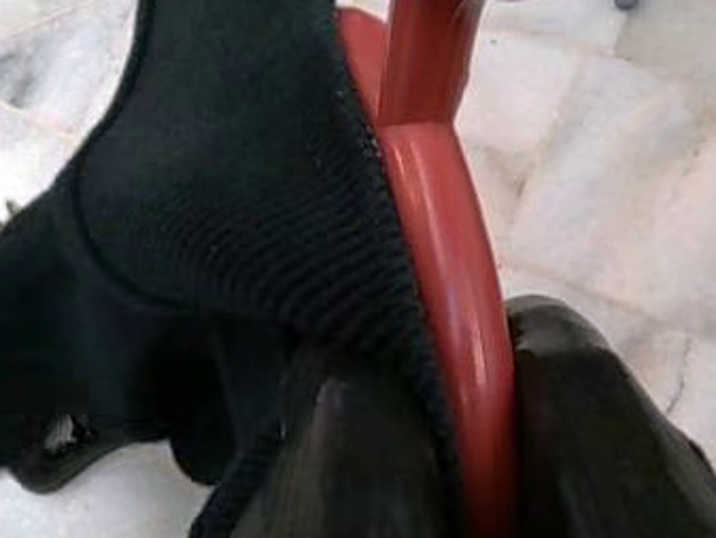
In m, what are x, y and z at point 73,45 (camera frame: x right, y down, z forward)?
(-0.320, -0.251, 1.003)

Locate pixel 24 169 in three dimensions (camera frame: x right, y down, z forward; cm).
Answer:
(-35.6, -10.6, 94.3)

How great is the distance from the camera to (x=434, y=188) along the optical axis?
72mm

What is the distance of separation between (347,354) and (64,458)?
765 millimetres

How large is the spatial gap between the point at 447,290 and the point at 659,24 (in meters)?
0.987

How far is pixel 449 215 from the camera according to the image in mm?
71

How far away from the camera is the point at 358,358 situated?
70 mm

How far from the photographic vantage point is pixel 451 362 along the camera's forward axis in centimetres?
6.8

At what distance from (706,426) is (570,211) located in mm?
253

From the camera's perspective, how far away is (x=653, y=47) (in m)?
0.948

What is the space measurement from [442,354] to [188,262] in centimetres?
3.5

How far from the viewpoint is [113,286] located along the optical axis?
114mm

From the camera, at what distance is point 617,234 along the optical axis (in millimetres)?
865

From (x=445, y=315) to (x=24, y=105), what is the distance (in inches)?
39.25

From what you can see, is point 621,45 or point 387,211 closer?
point 387,211

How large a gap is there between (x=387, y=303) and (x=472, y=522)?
1.9 centimetres

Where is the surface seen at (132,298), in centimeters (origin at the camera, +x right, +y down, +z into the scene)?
(-2.9, 0.4, 11.2)

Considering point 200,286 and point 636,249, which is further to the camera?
point 636,249

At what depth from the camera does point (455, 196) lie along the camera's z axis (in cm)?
7.2

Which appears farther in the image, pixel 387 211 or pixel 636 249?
pixel 636 249

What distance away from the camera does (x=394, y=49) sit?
74 millimetres
